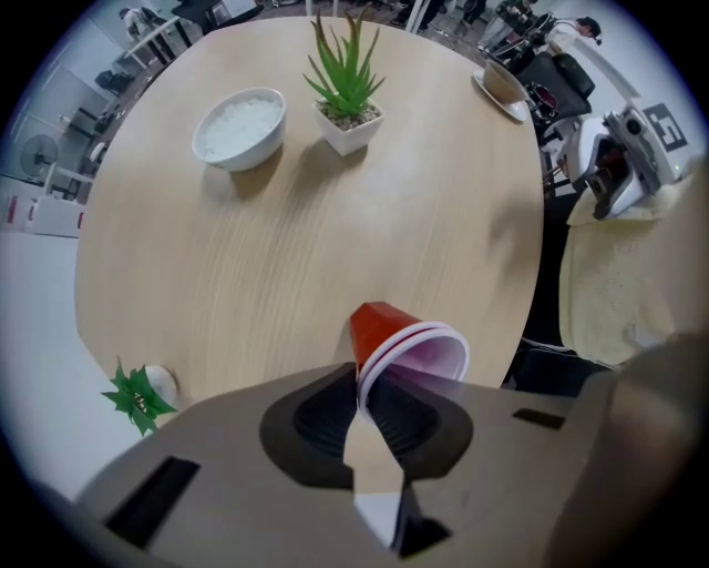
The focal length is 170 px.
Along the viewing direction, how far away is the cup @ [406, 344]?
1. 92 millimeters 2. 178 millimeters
1
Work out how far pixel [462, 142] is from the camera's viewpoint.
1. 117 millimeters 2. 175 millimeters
2
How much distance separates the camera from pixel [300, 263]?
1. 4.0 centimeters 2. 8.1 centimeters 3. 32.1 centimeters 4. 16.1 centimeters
4
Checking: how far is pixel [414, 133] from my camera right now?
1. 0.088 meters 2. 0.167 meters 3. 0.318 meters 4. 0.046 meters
2
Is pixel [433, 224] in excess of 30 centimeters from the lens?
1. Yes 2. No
2
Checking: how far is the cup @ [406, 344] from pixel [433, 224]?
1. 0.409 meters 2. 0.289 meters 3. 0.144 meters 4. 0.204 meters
3
